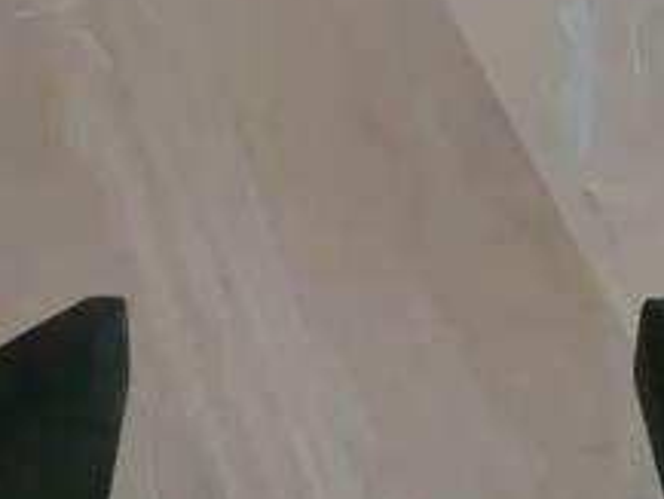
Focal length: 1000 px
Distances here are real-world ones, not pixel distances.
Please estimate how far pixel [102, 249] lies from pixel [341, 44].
Roughly 2.4 inches

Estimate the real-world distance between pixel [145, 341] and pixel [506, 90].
Roughly 3.1 inches

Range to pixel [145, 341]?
Roughly 6.2 inches

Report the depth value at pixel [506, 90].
Roughly 7.2 inches

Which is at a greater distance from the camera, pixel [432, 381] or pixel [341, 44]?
Pixel [341, 44]

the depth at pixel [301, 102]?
Roughly 7.1 inches

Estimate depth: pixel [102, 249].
Roughly 6.5 inches

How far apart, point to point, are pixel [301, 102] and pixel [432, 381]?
Roughly 2.3 inches

